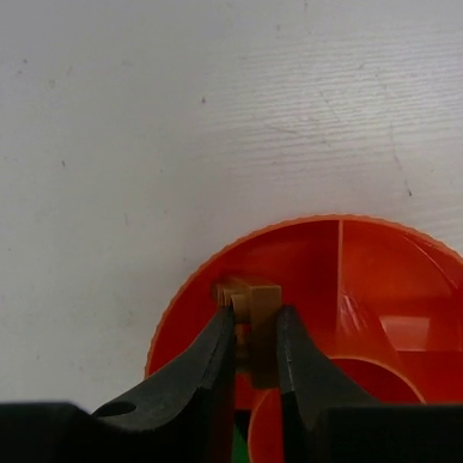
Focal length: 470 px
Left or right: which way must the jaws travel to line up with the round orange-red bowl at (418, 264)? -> right
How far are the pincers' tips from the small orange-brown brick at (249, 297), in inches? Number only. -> 0.6
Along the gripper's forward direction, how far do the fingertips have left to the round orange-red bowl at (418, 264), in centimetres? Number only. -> 6.5
